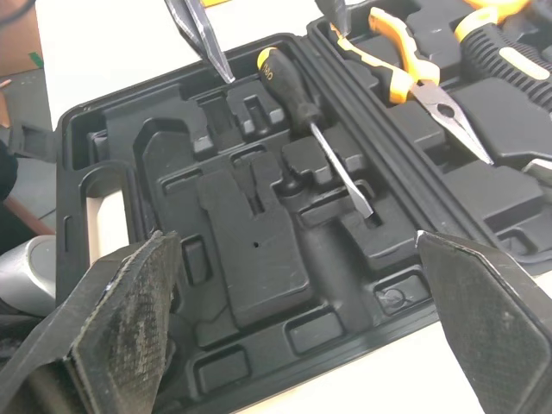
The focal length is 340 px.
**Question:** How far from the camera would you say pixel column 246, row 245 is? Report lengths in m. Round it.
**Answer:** about 0.18 m

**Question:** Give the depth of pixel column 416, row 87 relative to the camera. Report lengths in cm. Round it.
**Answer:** about 21 cm

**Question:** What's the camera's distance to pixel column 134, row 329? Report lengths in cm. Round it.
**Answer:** about 7 cm

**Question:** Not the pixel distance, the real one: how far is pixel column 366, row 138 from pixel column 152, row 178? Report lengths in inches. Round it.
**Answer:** about 5 in

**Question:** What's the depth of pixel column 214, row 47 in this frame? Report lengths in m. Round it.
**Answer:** about 0.18 m

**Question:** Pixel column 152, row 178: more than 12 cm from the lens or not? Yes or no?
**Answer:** yes

